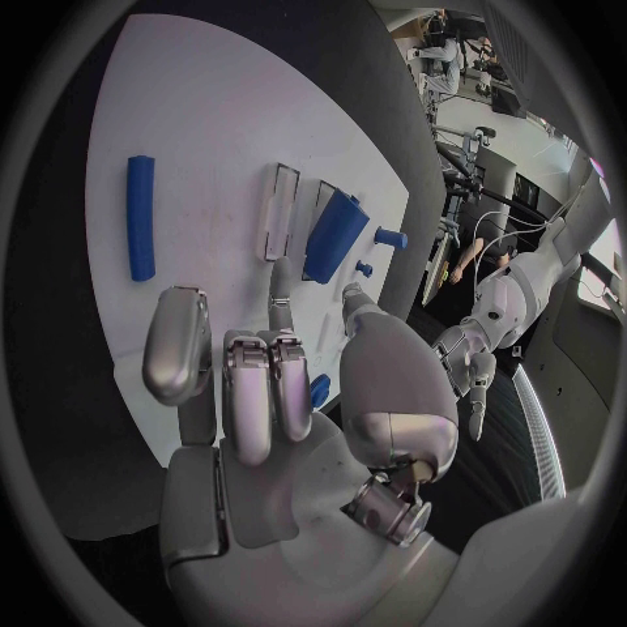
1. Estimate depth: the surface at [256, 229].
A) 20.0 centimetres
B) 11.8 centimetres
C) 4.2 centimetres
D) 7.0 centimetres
B
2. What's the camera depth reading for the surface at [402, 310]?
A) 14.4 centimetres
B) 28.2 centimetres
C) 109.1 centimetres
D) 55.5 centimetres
D
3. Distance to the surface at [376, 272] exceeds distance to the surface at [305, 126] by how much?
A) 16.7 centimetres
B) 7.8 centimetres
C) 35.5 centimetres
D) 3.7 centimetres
A
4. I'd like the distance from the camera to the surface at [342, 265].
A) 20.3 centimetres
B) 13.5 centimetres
A
